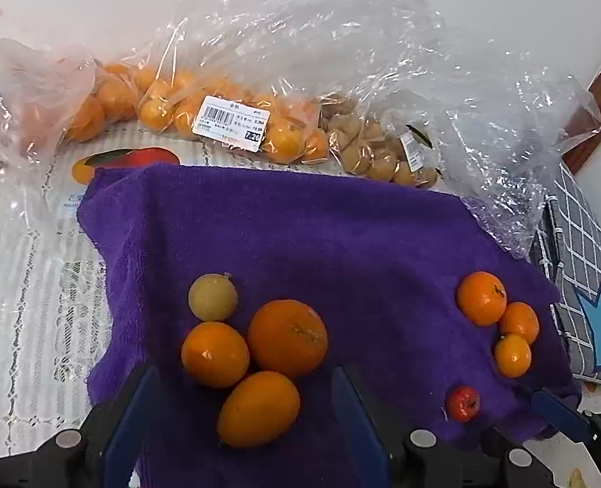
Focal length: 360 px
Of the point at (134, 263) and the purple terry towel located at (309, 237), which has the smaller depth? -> the point at (134, 263)
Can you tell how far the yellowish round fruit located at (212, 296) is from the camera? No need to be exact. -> 172 mm
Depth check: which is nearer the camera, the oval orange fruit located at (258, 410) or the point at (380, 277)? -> the oval orange fruit located at (258, 410)
